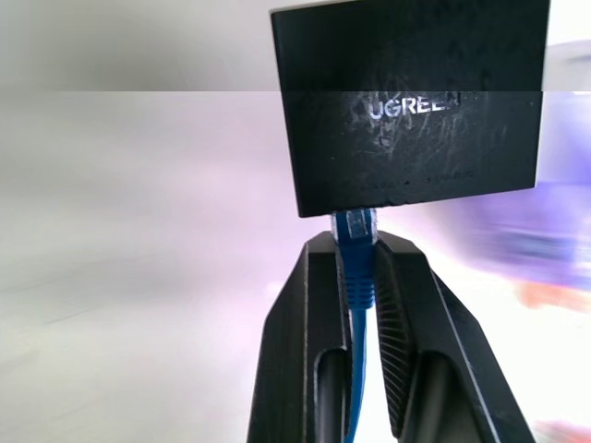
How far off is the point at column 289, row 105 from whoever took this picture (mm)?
70 millimetres
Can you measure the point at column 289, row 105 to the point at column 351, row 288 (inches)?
1.8 inches
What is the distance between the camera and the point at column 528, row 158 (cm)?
7.4 centimetres
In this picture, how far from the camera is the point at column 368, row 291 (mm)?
89 millimetres
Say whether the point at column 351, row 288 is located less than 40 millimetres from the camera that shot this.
no
